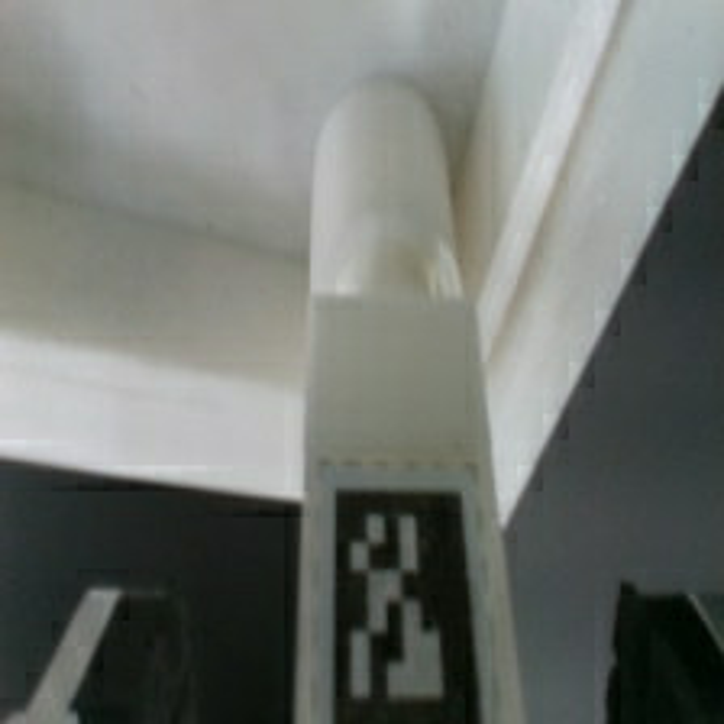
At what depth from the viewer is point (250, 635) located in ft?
0.806

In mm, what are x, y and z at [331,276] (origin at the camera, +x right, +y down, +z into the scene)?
(-7, -9, 100)

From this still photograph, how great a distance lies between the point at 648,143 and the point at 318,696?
80 millimetres

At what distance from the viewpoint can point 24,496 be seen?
0.186 meters

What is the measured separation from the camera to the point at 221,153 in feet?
0.394

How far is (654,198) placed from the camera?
100mm

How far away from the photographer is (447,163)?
0.404 feet

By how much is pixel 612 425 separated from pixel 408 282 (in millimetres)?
122

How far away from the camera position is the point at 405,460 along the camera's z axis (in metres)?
0.080

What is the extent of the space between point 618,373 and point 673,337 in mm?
17

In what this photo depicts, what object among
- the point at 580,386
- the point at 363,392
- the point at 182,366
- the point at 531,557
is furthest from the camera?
the point at 531,557

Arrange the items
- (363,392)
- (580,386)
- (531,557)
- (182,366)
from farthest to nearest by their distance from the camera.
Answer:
(531,557) → (580,386) → (182,366) → (363,392)

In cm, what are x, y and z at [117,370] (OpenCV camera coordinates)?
(-5.5, 0.2, 11.4)

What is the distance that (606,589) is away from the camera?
0.244 meters

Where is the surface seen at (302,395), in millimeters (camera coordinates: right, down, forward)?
(-15, 5, 120)

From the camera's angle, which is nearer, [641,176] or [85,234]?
[641,176]

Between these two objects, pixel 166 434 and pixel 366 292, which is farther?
pixel 166 434

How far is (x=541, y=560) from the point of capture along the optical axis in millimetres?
228

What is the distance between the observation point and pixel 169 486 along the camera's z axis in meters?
0.188

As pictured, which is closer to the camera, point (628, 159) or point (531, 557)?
point (628, 159)

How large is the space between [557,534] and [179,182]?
0.171m

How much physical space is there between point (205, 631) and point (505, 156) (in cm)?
19.7
